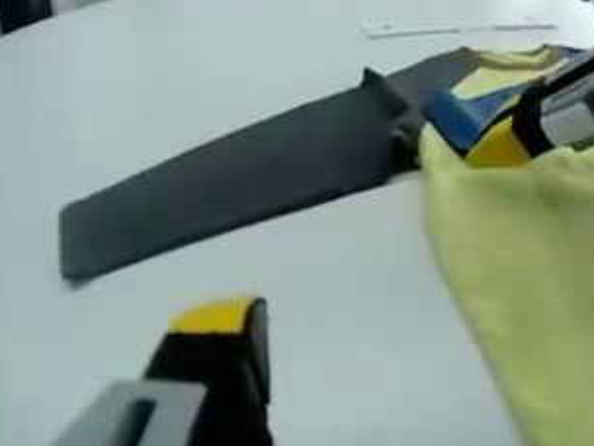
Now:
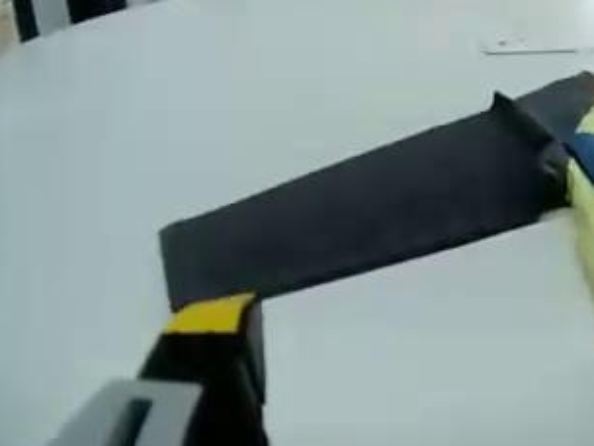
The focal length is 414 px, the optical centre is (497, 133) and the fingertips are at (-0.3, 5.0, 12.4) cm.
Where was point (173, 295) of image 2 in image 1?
[64, 267]
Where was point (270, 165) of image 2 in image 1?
[158, 145]
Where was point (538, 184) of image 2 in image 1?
[388, 148]
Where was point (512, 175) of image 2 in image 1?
[367, 141]
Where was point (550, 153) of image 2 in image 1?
[404, 119]
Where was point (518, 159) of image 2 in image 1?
[375, 126]
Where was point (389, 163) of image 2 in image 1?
[259, 136]
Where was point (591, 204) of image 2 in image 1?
[440, 165]
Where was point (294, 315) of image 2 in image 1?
[158, 276]
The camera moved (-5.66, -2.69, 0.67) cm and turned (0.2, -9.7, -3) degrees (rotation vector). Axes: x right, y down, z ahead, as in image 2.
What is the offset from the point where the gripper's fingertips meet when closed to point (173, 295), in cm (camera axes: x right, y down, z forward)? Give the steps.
Same point in image 1: (64, 267)
Lens distortion: significant, but it mostly cancels in the depth
Without the rotation = (64, 267) rotated by (-0.2, 9.7, 3) degrees = (184, 232)
Parallax in y = 232 − 295 = -63 px
Pixels from centre = 232 − 133 = 99 px
Depth = (focal length × move down − pixels from centre × move ahead) ÷ parallax = (414 × (-2.69) − 99 × 0.67) ÷ (-63) = (-1113.66 − 66.33) ÷ (-63) = -1179.99 ÷ (-63) = 18.7 cm
Right of the camera ≈ -20.7 cm
Down from the camera ≈ 10.3 cm
Offset = (right, down, depth) − fingertips = (-20.7, 10.3, 18.7) − (-0.3, 5.0, 12.4) = (-20.4, 5.3, 6.3) cm
Between the fingers? no
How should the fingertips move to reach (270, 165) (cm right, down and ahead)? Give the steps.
Same point in image 1: (158, 145)
Lens distortion: too large to triangulate
Depth ≈ 30.0 cm
Right of the camera ≈ -18.5 cm
Down from the camera ≈ 2.6 cm
Offset = (right, down, depth) − fingertips = (-18.5, 2.6, 30.0) − (-0.3, 5.0, 12.4) = (-18.2, -2.4, 17.6) cm
Between the fingers? no
